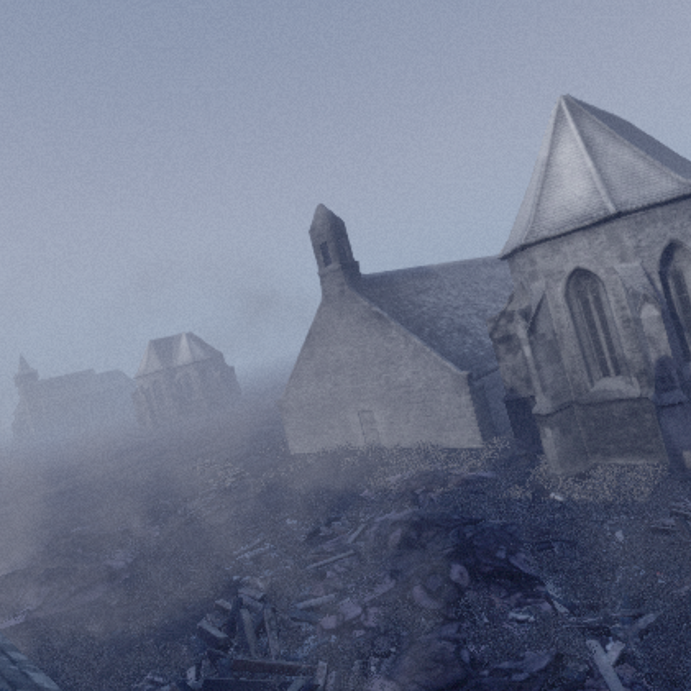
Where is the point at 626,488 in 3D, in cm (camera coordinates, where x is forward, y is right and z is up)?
(1409, 754, -380)

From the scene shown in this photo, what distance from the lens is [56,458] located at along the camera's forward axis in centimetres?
6888

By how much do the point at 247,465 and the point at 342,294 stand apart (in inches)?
496

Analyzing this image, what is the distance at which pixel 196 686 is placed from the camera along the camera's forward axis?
34.8 ft

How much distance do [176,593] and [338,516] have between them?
5596 mm

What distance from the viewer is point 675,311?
15.2 m

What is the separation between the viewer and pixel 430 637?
34.0 ft

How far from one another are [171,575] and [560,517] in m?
11.8

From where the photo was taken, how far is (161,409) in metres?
75.1

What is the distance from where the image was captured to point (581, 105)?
57.0ft

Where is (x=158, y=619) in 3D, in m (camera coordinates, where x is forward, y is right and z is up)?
(14.67, -4.99, -7.30)

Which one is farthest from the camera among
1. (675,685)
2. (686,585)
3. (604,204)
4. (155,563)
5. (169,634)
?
(155,563)

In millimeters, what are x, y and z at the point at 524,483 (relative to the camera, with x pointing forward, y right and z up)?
(17405, 5913, -4508)

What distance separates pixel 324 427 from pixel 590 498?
17.9m

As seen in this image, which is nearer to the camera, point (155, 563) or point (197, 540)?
point (155, 563)

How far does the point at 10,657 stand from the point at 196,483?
24027mm

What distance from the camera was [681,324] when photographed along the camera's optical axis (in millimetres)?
15235

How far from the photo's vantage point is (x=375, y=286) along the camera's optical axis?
28.5 m

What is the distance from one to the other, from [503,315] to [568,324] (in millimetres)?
3384

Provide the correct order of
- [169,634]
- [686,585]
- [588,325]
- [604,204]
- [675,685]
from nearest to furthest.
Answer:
1. [675,685]
2. [686,585]
3. [169,634]
4. [604,204]
5. [588,325]

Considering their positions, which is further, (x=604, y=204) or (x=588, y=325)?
(x=588, y=325)

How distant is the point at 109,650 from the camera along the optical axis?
13.4 metres
